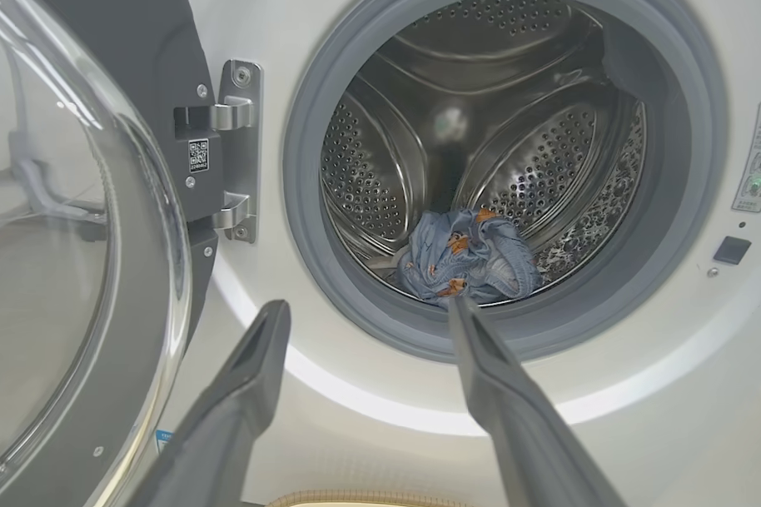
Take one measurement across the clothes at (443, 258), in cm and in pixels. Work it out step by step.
Real size ≈ 13.0 cm
Endpoints: (395, 265), (530, 248)
Apparent size = sqrt((530 - 395)^2 + (265 - 248)^2) = 136 px
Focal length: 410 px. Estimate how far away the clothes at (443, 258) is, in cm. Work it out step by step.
Depth = focal length * real size / apparent size = 410 * 13.0 / 136 = 39.2 cm
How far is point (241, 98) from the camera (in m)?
0.247
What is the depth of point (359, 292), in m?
0.313
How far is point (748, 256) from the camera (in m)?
0.271
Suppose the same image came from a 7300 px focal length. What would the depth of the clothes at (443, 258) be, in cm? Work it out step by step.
Depth = focal length * real size / apparent size = 7300 * 13.0 / 136 = 697.8 cm
